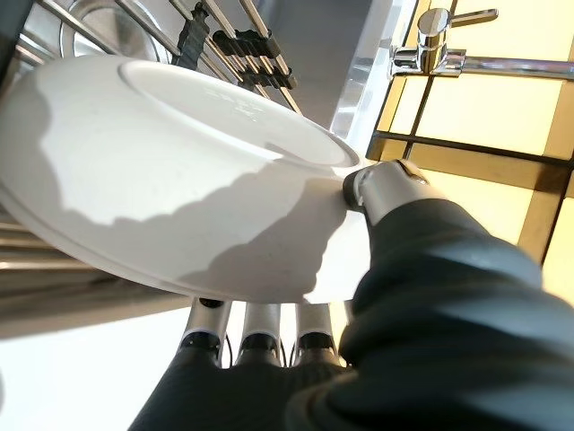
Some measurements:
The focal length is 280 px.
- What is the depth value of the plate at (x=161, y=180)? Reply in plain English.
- The depth is 3.5 inches.
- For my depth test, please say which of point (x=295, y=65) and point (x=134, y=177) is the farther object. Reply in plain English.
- The more distant is point (x=295, y=65).
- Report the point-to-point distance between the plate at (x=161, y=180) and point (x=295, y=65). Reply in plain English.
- Roughly 18.3 inches.
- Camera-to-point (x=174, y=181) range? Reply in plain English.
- Point (x=174, y=181) sits about 3.5 inches away.
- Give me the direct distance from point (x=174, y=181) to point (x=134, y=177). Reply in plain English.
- 0.5 inches or so.
